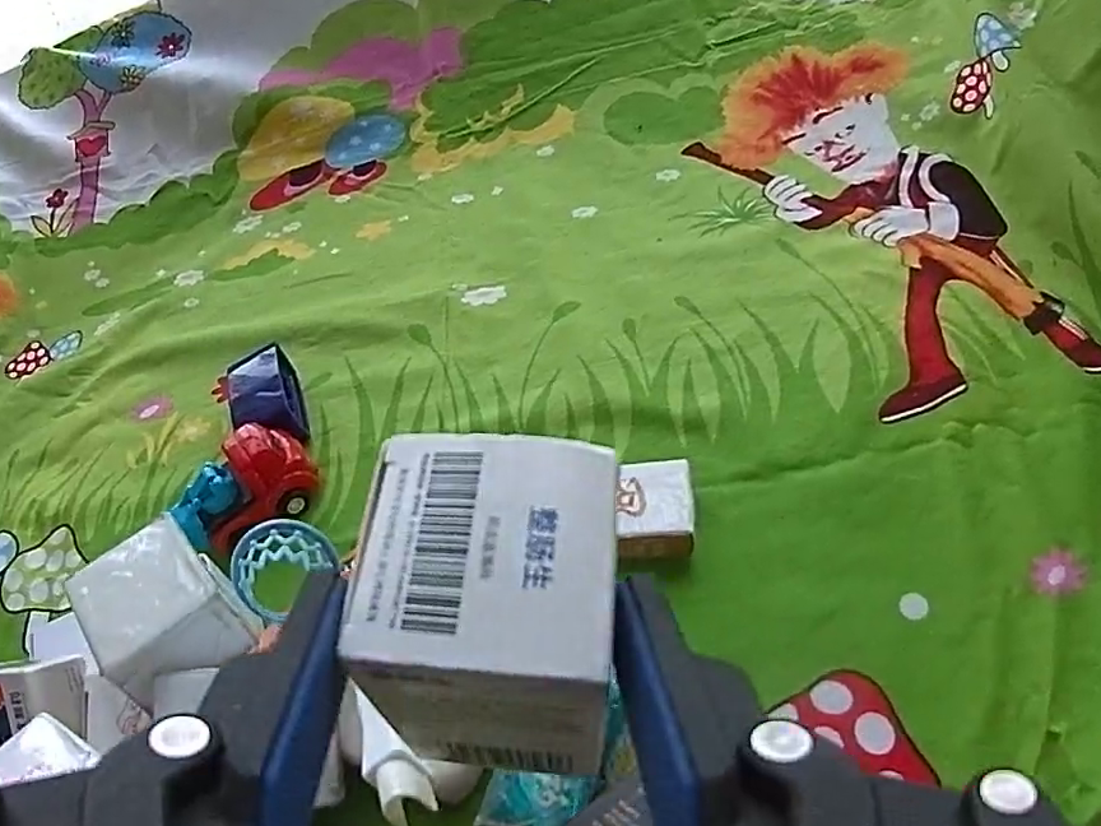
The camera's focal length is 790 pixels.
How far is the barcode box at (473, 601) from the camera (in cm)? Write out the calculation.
Actual span: about 3.7 cm
Edges: (346, 593), (613, 610)
Span in the image = sqrt((613 - 346)^2 + (610 - 593)^2) = 268 px
Depth = focal length * actual span / span in the image = 790 * 3.7 / 268 = 10.9 cm
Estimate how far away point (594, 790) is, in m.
0.193
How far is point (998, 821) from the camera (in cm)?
6.0
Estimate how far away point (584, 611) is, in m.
0.104
